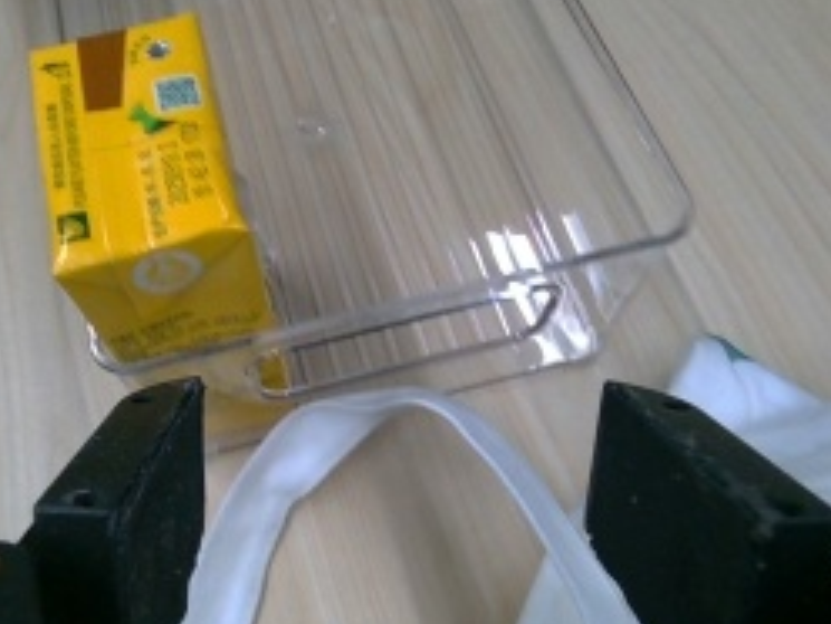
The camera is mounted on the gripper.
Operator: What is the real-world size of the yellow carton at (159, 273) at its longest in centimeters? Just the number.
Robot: 7.4
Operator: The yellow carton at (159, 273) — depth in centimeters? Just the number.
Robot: 15.1
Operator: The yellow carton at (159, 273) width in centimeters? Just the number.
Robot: 3.7
